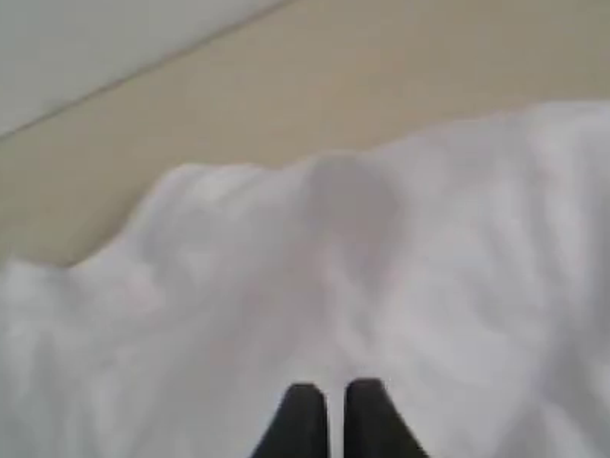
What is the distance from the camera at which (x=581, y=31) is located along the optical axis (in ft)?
0.833

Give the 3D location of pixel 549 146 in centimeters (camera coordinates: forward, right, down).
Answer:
(22.0, 7.2, -2.4)

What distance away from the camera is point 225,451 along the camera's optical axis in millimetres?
288

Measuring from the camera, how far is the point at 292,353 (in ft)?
0.912

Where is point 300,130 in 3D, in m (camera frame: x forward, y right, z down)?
(0.317, -0.002, -0.042)

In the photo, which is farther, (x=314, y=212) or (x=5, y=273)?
(x=5, y=273)

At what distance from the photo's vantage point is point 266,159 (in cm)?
32.5

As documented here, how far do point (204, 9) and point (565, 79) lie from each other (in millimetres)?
177

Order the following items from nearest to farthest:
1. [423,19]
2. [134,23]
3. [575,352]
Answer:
[575,352] < [423,19] < [134,23]

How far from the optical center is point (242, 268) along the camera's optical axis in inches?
12.44

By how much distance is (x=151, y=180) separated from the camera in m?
0.367

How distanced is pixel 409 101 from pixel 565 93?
0.060m

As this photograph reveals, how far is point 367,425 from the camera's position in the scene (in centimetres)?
10.0

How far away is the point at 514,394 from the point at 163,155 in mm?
208

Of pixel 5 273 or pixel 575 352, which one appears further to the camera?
pixel 5 273

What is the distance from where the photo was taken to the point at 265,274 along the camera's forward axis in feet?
1.007

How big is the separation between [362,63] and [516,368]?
140 mm

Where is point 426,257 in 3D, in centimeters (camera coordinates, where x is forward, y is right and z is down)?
(24.2, 3.9, 0.9)

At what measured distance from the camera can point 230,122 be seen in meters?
0.343

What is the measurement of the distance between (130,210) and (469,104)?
180mm

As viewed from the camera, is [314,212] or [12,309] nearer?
[314,212]

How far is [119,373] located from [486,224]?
0.191 metres

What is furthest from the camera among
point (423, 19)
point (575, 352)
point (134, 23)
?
point (134, 23)
